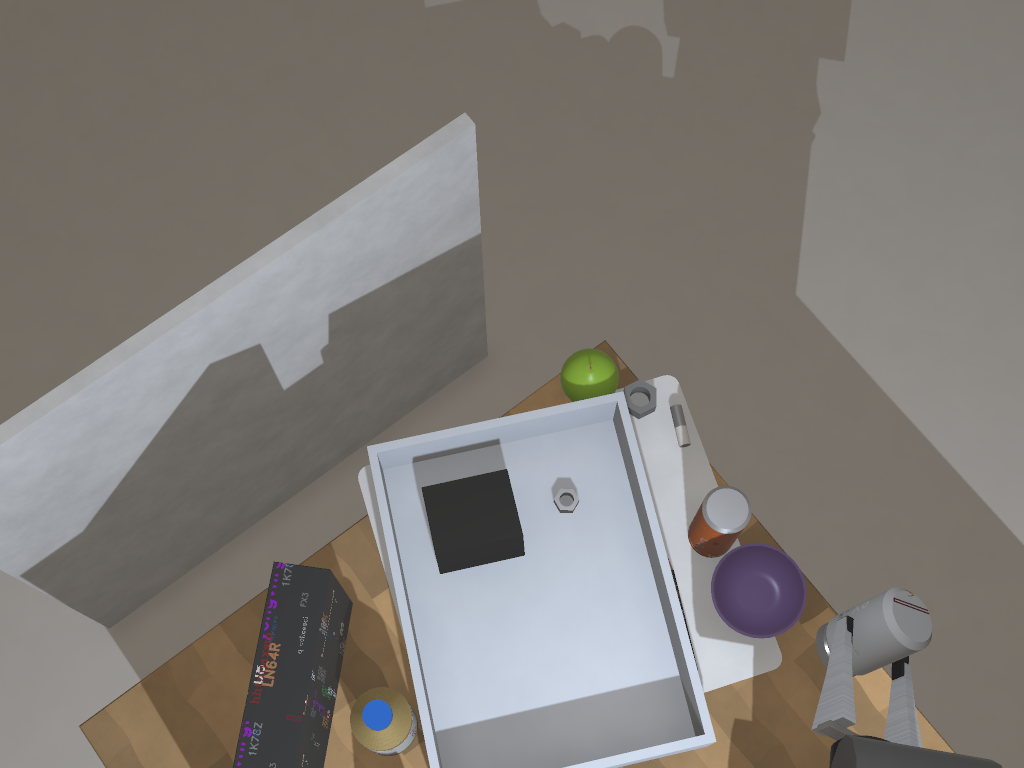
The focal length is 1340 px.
Of the pair the jar seen at (881, 630) and the box seen at (473, 521), the one farther out is the box.
The battery seen at (680, 425) sits 1.59m from the camera.
The depth of the bowl seen at (758, 590) is 1.54m.
The camera is separated from the spot at (642, 526) by 1.55m.
